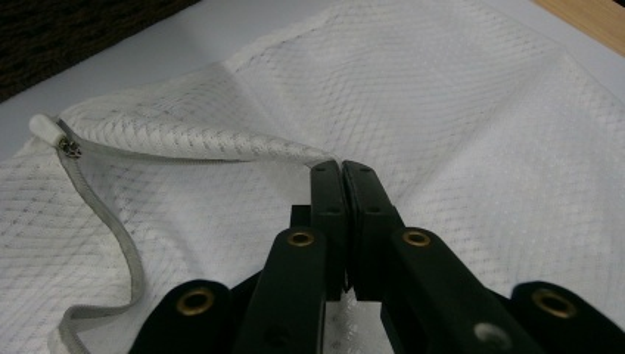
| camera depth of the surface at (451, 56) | 23.8 centimeters |
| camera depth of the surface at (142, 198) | 18.6 centimeters |
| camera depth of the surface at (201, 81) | 21.5 centimeters |
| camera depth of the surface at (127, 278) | 17.0 centimeters |
